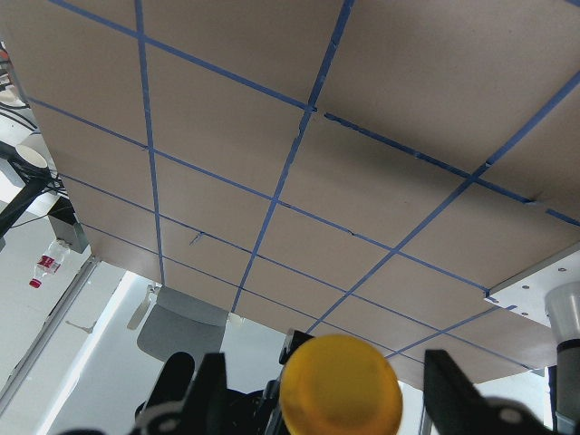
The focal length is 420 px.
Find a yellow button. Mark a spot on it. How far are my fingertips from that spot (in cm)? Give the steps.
Where the fingertips would meet: pixel (322, 369), depth ≈ 16.0 cm
Yellow button: pixel (339, 390), depth ≈ 12.8 cm
Ahead = object depth − fingertip depth = 12.8 − 16.0 = -3.2 cm
Right of the fingertips ≈ 0.3 cm
Down from the fingertips ≈ -0.5 cm
Total distance = √(ahead² + right² + down²) = √((-3.2)² + 0.3² + (-0.5)²) = 3.3 cm
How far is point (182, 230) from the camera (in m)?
0.99
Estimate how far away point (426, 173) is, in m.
0.59
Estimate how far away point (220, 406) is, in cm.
14.0
